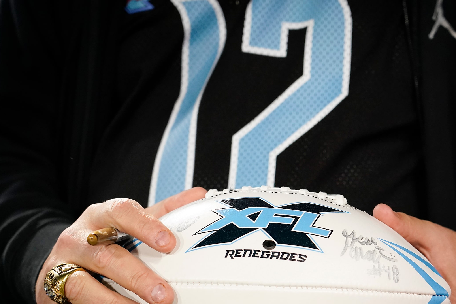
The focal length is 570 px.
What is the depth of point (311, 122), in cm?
60.9
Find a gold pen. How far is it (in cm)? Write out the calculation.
Pixel: (107, 236)
Edges: (87, 238), (130, 235)
Apparent size = sqrt((130 - 87)^2 + (238 - 235)^2) = 43 px
Actual size ≈ 3.3 cm
Depth = focal length * actual size / apparent size = 570 * 3.3 / 43 = 43.7 cm
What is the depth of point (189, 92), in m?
0.64
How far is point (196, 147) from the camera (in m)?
0.61
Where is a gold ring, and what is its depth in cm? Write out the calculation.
Pixel: (59, 282)
Edges: (53, 300), (66, 263)
Apparent size = sqrt((66 - 53)^2 + (300 - 263)^2) = 39 px
Actual size ≈ 3.1 cm
Depth = focal length * actual size / apparent size = 570 * 3.1 / 39 = 45.3 cm
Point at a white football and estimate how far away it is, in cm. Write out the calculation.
Pixel: (284, 293)
Edges: (114, 288), (449, 291)
Apparent size = sqrt((449 - 114)^2 + (291 - 288)^2) = 335 px
Actual size ≈ 27.0 cm
Depth = focal length * actual size / apparent size = 570 * 27.0 / 335 = 45.9 cm
